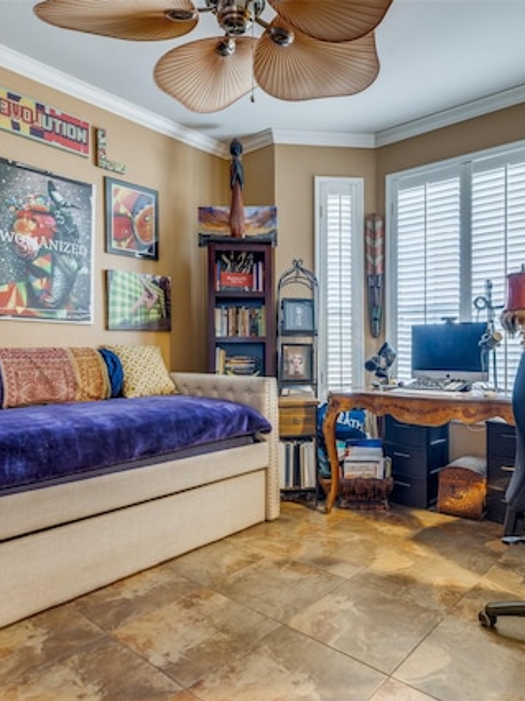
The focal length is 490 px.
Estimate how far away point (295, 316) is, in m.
3.924
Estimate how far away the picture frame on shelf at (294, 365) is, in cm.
389.1
